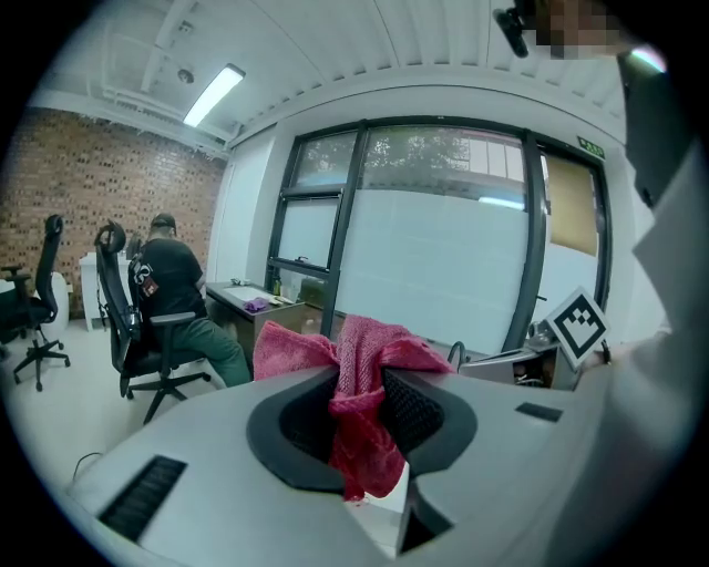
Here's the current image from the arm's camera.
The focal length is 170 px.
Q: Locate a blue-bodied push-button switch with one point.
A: This photo doesn't show any blue-bodied push-button switch.
Q: I need to know which is nearer the camera, pixel x=238, y=251 or pixel x=482, y=188.
A: Pixel x=482, y=188
Q: Estimate how far from the lens pixel x=475, y=210 is.
A: Roughly 1.11m
